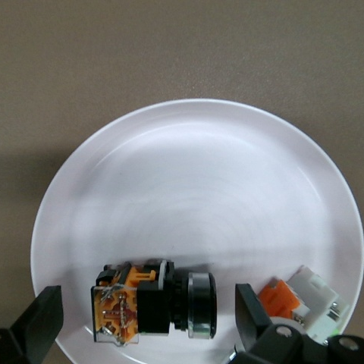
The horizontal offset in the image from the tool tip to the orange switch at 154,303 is 0.4 centimetres to the right.
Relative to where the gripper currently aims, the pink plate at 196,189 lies 2.8 centimetres to the right and 5.4 centimetres up.
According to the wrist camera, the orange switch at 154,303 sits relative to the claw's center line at 0.2 centimetres down.
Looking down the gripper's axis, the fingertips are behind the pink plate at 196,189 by 1.4 centimetres.
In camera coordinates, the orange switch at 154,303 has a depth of 15.3 centimetres.
